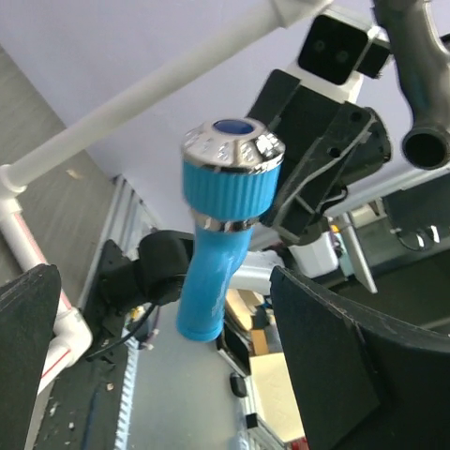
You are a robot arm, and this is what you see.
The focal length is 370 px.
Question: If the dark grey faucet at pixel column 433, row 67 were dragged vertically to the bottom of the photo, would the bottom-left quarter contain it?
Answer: no

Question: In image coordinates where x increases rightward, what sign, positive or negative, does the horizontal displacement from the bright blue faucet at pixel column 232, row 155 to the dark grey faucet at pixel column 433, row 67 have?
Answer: positive

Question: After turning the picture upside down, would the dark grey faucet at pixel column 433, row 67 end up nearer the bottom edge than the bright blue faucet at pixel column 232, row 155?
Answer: yes

